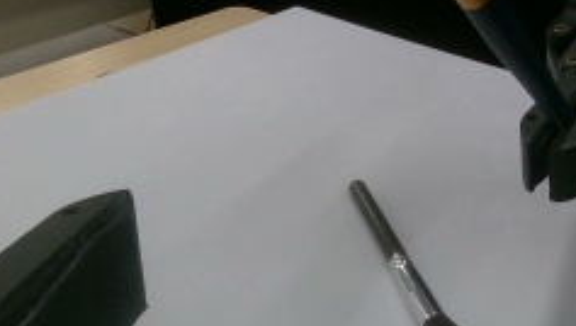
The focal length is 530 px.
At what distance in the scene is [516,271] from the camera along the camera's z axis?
288 mm

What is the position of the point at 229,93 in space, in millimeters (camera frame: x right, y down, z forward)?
(-49, -59, 459)

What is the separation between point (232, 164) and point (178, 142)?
49 mm

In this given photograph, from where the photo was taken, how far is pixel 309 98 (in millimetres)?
455

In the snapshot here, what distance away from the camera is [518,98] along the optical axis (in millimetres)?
466

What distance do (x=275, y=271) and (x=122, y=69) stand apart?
28.9 centimetres

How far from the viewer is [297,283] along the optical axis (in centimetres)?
28.0

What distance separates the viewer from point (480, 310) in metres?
0.27

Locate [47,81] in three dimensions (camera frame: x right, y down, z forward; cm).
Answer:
(-22.5, -7.6, 51.4)

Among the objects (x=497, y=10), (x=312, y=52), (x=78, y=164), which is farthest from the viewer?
(x=312, y=52)

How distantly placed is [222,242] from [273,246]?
0.03 m

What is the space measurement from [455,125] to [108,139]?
270 millimetres

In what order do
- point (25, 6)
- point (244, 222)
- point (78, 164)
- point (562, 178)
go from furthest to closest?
point (25, 6)
point (78, 164)
point (244, 222)
point (562, 178)

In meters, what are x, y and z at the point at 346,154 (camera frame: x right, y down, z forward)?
(0.043, -0.006, 0.384)

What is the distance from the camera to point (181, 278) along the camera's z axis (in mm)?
282

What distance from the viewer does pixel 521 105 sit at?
455 millimetres

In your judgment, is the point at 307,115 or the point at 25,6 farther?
the point at 25,6

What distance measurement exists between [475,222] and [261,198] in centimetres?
13.7

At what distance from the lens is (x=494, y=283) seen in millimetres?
281

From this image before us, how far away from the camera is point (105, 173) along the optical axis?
35.9cm

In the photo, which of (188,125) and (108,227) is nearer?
(108,227)

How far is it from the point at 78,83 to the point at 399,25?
0.84 m

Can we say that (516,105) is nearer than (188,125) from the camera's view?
No
